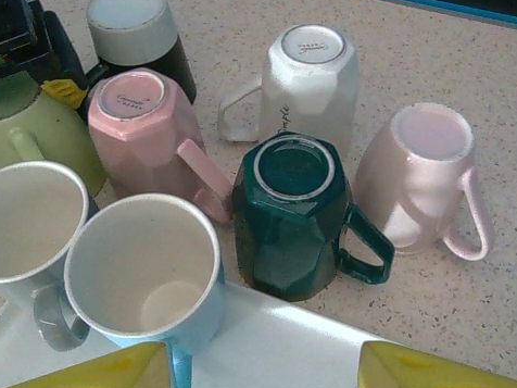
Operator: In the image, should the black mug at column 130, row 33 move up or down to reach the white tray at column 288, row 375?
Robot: Down
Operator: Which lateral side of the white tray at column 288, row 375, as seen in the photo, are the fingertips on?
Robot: Left
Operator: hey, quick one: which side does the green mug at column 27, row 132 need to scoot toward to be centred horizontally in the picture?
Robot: Right
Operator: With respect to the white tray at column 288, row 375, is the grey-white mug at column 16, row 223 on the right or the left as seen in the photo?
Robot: Left
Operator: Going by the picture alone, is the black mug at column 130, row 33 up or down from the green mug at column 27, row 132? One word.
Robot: Up
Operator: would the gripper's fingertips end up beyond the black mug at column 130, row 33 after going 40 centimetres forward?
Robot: Yes
